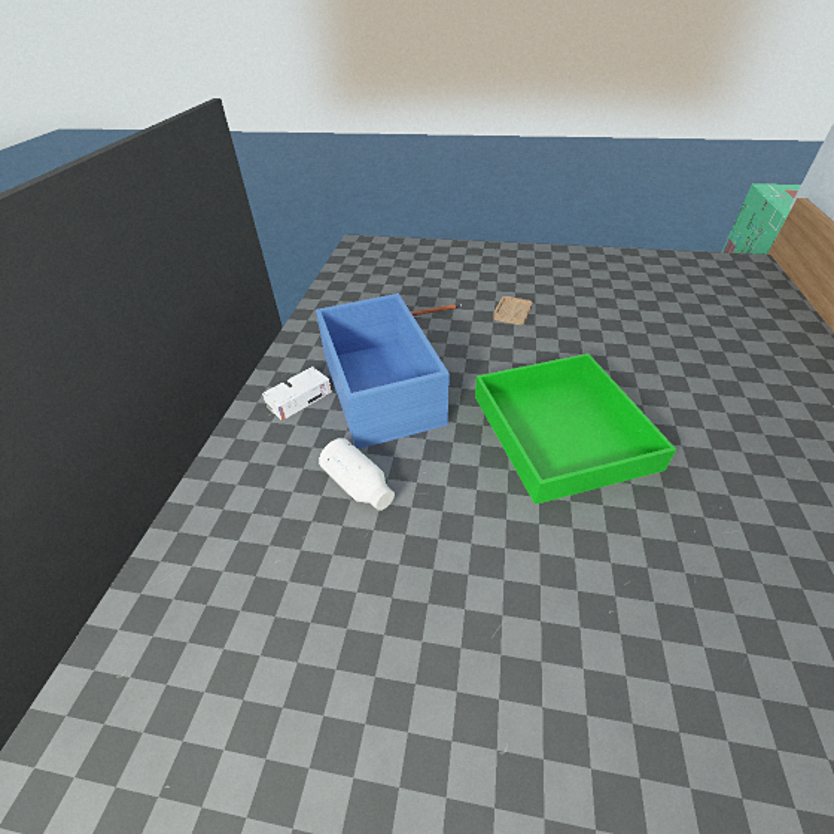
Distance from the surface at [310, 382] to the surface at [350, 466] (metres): 0.21
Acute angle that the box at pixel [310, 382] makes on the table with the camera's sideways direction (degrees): 44
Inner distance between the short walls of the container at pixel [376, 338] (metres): 0.22
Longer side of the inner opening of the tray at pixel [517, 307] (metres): 0.07
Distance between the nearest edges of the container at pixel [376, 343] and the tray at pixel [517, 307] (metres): 0.20
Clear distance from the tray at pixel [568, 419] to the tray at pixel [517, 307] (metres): 0.17
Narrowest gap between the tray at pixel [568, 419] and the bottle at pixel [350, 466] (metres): 0.17
